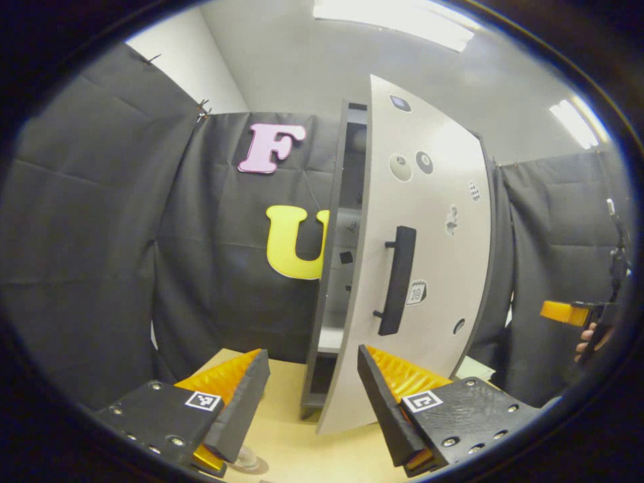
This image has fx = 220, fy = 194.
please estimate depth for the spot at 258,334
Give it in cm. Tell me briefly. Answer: Somewhere near 76.8 centimeters.
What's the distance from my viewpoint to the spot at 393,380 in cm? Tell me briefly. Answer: Approximately 8.8 centimeters.
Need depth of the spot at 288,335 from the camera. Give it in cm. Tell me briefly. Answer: Roughly 78.6 centimeters.
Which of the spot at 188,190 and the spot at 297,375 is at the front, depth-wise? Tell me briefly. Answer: That would be the spot at 297,375.
